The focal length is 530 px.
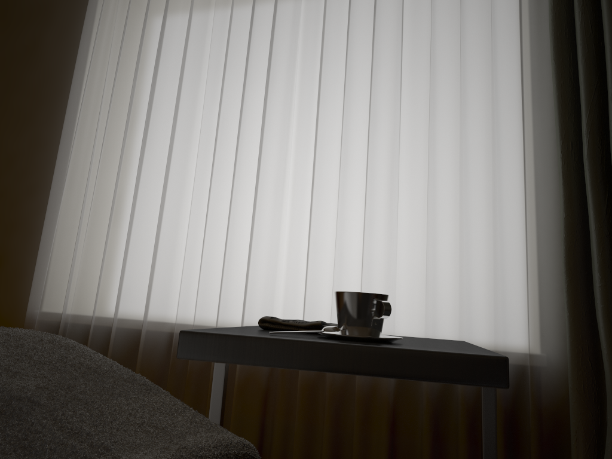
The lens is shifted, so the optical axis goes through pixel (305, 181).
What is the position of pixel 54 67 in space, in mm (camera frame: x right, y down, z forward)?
(-1309, -594, 2749)

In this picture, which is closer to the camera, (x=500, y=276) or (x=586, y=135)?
(x=586, y=135)

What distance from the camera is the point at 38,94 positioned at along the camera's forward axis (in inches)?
108

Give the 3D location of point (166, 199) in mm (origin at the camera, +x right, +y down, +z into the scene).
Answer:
(-582, 72, 2200)

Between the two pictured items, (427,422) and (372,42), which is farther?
(372,42)

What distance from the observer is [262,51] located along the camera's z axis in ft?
7.47

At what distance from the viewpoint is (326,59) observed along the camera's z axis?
2139 mm

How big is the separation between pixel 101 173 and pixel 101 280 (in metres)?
0.48

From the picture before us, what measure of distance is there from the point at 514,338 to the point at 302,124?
1.08 meters

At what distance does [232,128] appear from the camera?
2.22m

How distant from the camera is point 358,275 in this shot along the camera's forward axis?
191cm

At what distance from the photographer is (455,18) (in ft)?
6.66

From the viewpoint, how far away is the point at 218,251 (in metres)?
2.10

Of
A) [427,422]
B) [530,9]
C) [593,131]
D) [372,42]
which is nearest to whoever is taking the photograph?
[593,131]

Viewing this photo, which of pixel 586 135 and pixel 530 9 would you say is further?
pixel 530 9

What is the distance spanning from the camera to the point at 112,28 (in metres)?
2.59

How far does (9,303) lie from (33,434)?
236 cm

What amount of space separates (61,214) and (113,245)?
1.05ft

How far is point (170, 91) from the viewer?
2375mm

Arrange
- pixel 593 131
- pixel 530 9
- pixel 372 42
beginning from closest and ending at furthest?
pixel 593 131 < pixel 530 9 < pixel 372 42

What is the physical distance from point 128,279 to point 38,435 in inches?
71.8

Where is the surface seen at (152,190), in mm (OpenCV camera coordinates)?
(-662, 39, 2270)

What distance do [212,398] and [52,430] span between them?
0.65 metres
